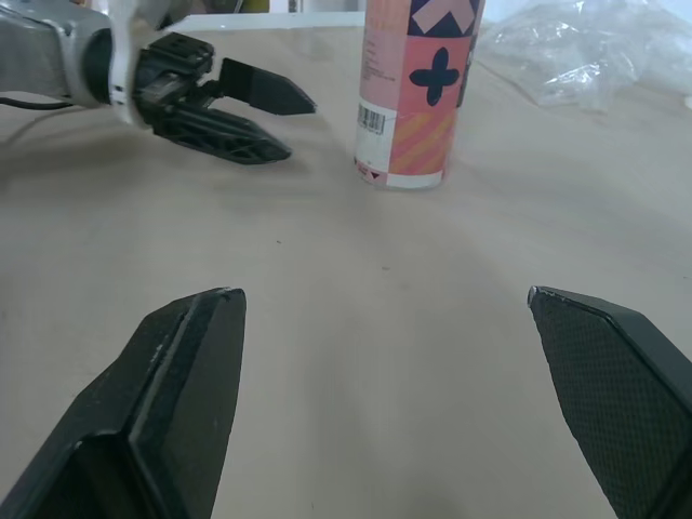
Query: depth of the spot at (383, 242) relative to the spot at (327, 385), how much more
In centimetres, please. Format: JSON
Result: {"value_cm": 7.9}
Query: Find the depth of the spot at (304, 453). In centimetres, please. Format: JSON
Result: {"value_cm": 14.6}
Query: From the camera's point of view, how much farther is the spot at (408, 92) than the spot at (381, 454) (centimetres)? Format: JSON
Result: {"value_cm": 9.9}
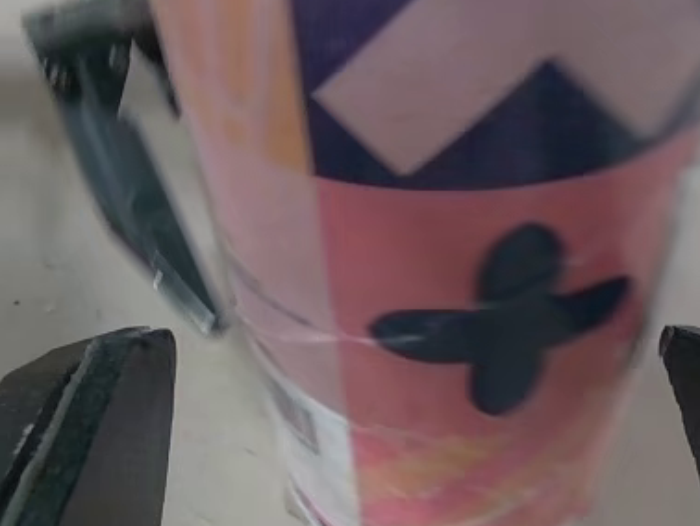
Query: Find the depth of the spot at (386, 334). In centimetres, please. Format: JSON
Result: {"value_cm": 8.1}
